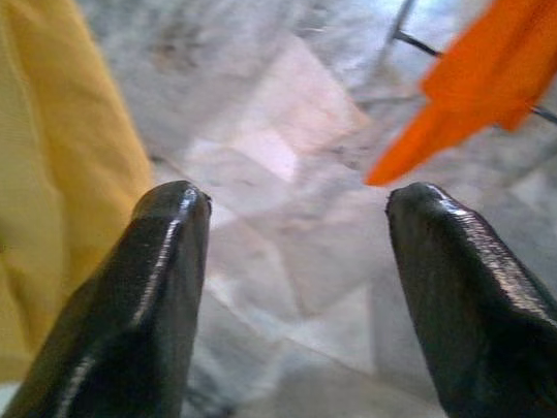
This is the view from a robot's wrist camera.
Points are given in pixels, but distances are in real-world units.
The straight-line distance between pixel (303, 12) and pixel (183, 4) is 318 millimetres.
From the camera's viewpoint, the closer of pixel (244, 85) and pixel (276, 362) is pixel (276, 362).
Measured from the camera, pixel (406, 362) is 796 millimetres away.
